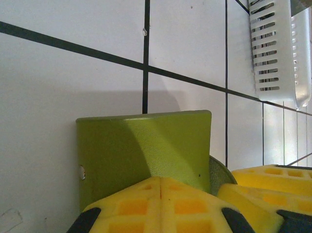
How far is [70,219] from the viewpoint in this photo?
0.083 meters

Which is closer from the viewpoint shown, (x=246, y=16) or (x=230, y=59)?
(x=230, y=59)

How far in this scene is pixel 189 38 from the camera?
0.143 m

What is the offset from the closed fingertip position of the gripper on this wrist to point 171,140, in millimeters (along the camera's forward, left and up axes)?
(8, -7, 22)

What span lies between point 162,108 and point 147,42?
1.63 inches

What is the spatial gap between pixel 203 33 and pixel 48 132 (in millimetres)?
137

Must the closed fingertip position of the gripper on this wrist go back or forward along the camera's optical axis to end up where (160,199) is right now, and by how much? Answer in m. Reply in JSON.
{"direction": "back", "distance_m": 0.024}

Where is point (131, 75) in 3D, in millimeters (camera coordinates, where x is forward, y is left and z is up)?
(106, 13, 24)

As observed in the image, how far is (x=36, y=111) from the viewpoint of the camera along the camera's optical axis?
0.075 m

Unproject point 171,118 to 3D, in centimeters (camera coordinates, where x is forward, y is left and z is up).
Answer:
(10.0, -0.8, 0.0)

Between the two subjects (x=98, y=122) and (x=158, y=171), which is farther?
(x=158, y=171)

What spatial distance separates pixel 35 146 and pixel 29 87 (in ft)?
0.076

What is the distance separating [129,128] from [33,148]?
38 mm

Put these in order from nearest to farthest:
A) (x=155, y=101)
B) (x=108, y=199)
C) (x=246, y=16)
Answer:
(x=108, y=199) < (x=155, y=101) < (x=246, y=16)

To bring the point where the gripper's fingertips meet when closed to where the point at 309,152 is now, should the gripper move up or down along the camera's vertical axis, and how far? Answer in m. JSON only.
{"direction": "down", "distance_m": 0.052}

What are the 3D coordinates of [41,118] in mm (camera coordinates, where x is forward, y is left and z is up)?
(76, 45, 0)

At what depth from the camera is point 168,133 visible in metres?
0.100

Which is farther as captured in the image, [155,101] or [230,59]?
[230,59]

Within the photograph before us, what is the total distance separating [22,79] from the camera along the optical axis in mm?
72

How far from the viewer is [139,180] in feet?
0.292

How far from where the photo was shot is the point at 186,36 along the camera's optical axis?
14.0 cm

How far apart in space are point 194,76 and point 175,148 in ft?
0.223

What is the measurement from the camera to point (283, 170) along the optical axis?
0.412 ft

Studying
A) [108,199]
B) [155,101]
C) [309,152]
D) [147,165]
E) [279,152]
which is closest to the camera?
[108,199]

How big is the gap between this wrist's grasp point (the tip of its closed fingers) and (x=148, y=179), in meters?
0.010

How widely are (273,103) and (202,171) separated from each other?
0.222 meters

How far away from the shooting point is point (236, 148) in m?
0.194
